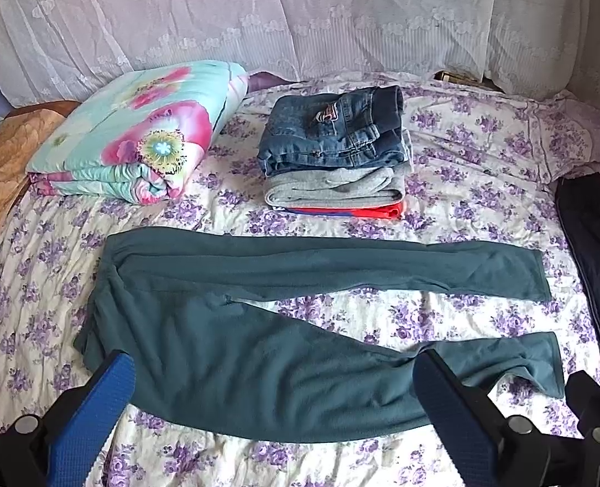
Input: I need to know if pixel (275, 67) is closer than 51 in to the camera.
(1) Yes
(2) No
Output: (1)
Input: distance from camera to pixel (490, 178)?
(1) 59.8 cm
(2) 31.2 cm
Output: (1)
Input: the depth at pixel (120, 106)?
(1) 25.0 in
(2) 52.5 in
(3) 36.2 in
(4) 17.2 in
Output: (1)
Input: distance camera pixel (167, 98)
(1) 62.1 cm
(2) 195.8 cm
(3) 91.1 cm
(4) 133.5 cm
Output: (1)
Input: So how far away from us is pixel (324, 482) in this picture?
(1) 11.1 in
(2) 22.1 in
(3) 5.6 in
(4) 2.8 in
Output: (1)
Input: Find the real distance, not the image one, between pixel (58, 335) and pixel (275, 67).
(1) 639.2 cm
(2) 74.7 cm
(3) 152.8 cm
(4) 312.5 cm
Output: (2)
